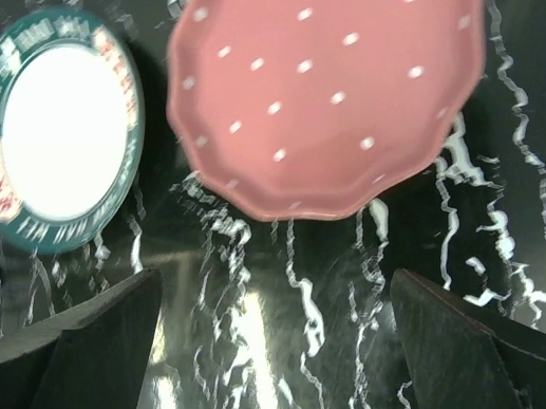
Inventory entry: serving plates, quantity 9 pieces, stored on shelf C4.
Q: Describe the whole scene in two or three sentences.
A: A pink plate with a wavy edge and white dots lies on a shiny black surface with white marble-like veins. To its left is a round dish with a white centre and a patterned teal rim, partly cut off by the edge of the photo. Two dark gripper fingers reach in from the bottom corners.
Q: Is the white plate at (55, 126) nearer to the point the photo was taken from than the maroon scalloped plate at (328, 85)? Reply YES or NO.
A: NO
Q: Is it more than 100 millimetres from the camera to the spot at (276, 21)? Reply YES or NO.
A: YES
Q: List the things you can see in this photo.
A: There is a pink dotted plate, a round dish with a white centre and teal rim, a black marbled surface and two dark gripper fingers.
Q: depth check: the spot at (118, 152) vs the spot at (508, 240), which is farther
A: the spot at (118, 152)
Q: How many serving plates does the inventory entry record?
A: The entry records 9 pieces.
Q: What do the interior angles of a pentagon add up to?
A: 540 degrees
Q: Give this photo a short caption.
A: Two dishes on black marble
